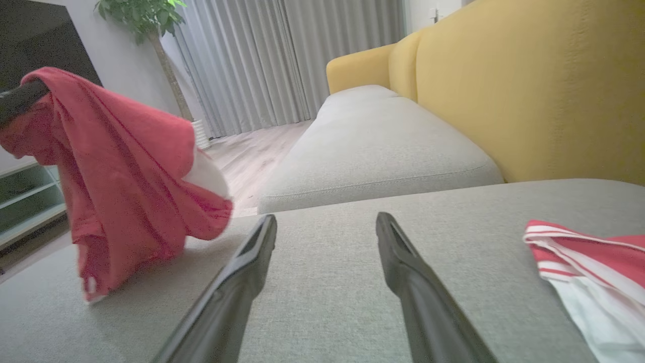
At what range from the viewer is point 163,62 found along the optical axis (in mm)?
2821

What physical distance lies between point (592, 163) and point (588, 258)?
0.385 meters

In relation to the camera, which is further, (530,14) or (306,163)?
(306,163)

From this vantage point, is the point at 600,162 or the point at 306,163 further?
the point at 306,163

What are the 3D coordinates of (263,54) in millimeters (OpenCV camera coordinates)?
(-786, -1942, 3252)

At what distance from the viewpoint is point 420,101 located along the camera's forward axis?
1334 mm

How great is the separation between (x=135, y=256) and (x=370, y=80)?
264.2 cm

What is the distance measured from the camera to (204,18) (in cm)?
312.9

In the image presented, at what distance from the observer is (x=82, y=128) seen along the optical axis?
9.06 inches

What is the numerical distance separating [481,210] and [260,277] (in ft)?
0.977

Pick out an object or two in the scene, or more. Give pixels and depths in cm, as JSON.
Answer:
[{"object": "red cloth garment", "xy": [126, 177], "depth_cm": 26.2}, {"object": "grey seat cushion", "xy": [327, 282], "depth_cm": 23.6}]

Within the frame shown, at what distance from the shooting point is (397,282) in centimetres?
8.4

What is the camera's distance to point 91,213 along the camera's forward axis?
25.9cm

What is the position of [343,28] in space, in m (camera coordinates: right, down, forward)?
(0.258, -2.134, 3.032)

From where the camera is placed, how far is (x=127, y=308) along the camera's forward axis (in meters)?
0.263

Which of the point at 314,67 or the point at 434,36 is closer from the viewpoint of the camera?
the point at 434,36

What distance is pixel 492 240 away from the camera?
0.243 m

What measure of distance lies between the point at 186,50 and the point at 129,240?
4039 mm
